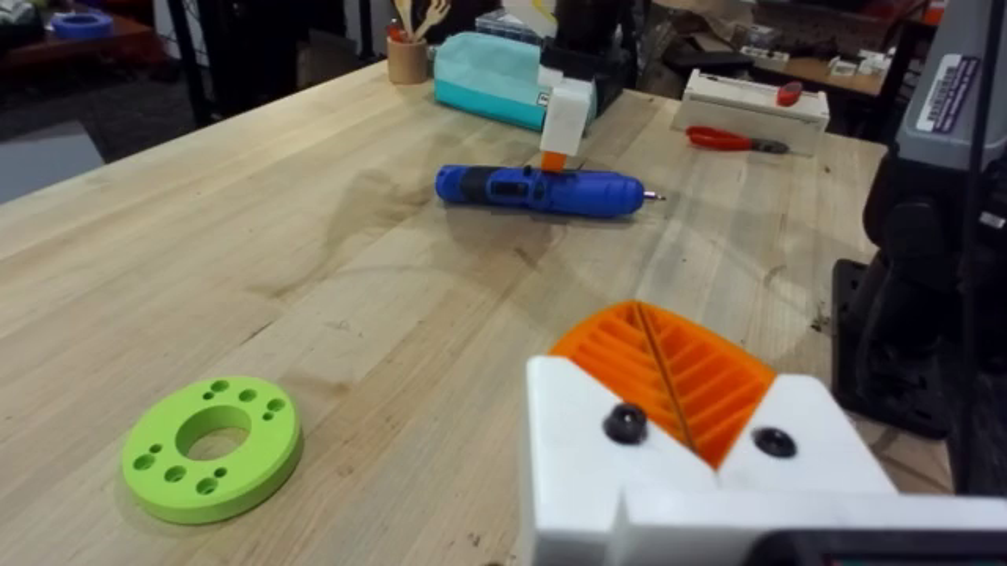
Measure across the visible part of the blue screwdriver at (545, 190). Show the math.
Physical span ≈ 23.6 cm
Endpoints: (436, 184), (663, 197)
Span in pixels = √((663 - 436)² + (197 - 184)²) = 227 px
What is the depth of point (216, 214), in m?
0.510
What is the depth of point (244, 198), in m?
0.535
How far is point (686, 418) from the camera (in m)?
0.105
